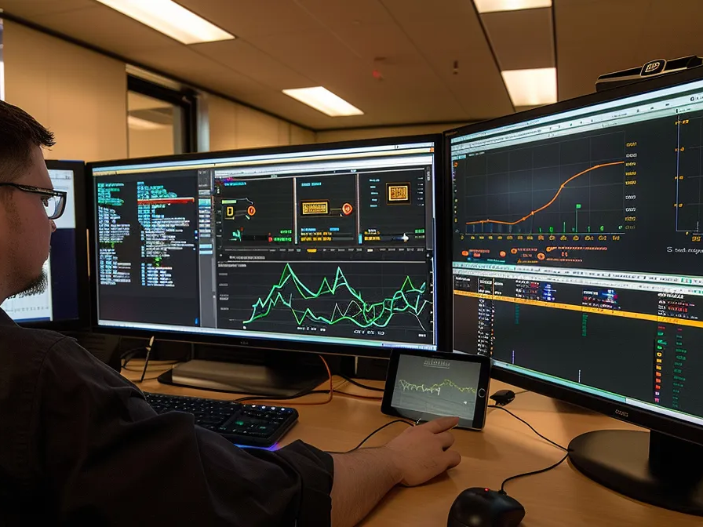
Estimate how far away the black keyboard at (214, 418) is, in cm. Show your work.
Edges: (144, 397), (298, 415)
True size ≈ 27.3 cm
Size in the image = √((298 − 144)² + (415 − 397)²) = 155 px
Focal length ≈ 610 px
Distance = focal length × true size / size in the image = 610 × 27.3 / 155 = 107.4 cm
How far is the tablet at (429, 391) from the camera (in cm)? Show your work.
Edges: (386, 380), (488, 394)
True size ≈ 19.3 cm
Size in the image = √((488 − 386)² + (394 − 380)²) = 103 px
Distance = focal length × true size / size in the image = 610 × 19.3 / 103 = 114.3 cm
